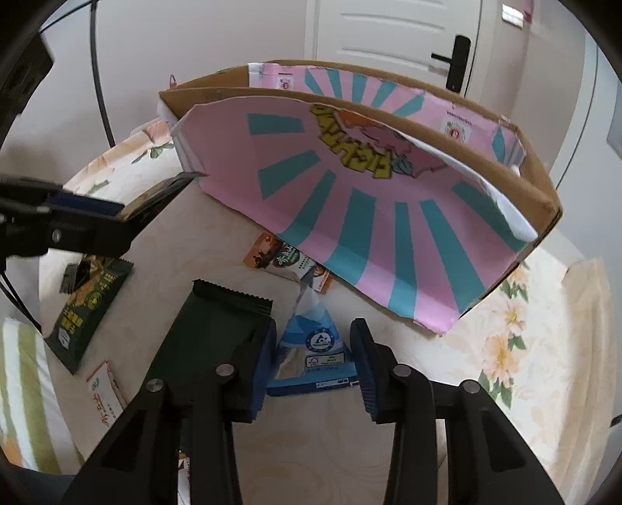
1. Say which is more distant from the camera: point 400,192 or point 327,73.
point 327,73
2. How much farther off is point 219,144 than point 283,463 in inches? Round it. Leave out the unit.
2
3. What distance is there between point 327,73 and point 404,129 in inches? Round it. Leave out the unit.
9
4. Checking: how far is point 404,129 from my camera right now in inches? Round it. Leave out the unit.
3
5. Which is at less depth: point 438,166 or point 271,175?
point 438,166
6. Please compute the straight-line distance between point 219,144 and point 400,192. (Unit: inches) Round it. Leave out the unit.
5
7. I want to know how far point 438,166 is from point 283,463. (Unit: inches) Round it. Leave out the unit.
5
